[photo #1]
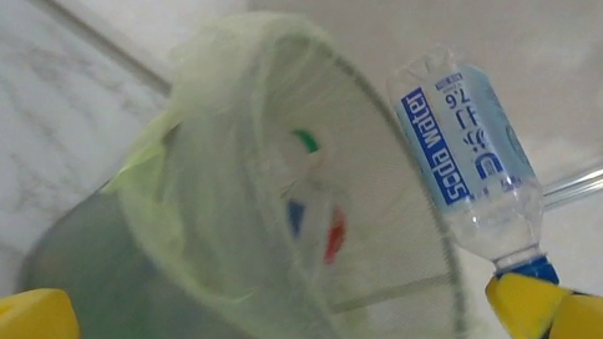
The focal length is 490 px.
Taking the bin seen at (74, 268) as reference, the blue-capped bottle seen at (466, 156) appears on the right side in the photo.
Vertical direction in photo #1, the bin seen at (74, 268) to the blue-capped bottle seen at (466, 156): up.
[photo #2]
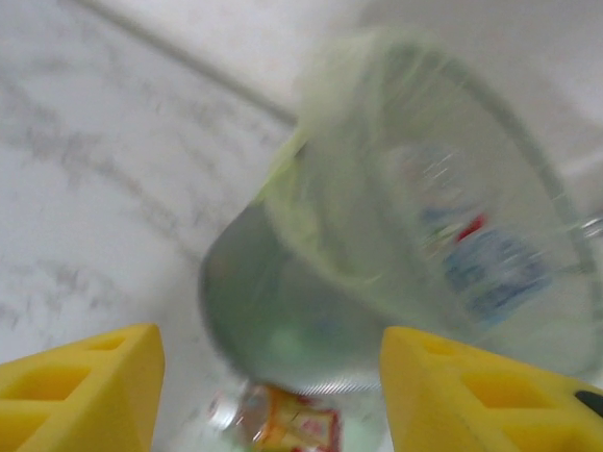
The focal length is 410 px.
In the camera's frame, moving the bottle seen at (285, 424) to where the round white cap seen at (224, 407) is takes 54 mm to the left, 19 mm up and 8 mm back.
